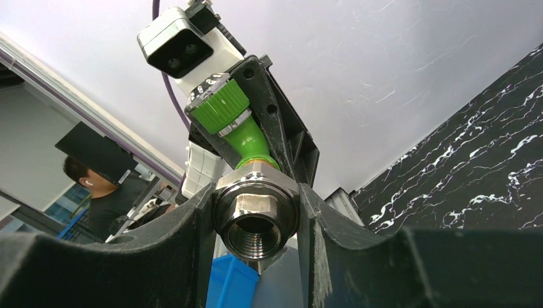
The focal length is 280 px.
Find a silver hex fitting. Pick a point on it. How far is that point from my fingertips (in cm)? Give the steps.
Where the fingertips would meet: at (257, 189), depth ~ 14.9 cm
Silver hex fitting: at (257, 194), depth ~ 11.8 cm
Ahead = object depth - fingertip depth = 11.8 - 14.9 = -3.1 cm
Right of the fingertips ~ 0.1 cm
Down from the fingertips ~ -0.2 cm
Total distance = sqrt(ahead**2 + right**2 + down**2) = sqrt((-3.1)**2 + 0.1**2 + (-0.2)**2) = 3.1 cm
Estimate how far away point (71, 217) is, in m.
2.600
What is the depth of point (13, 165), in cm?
249.1
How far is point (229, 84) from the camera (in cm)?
18.3
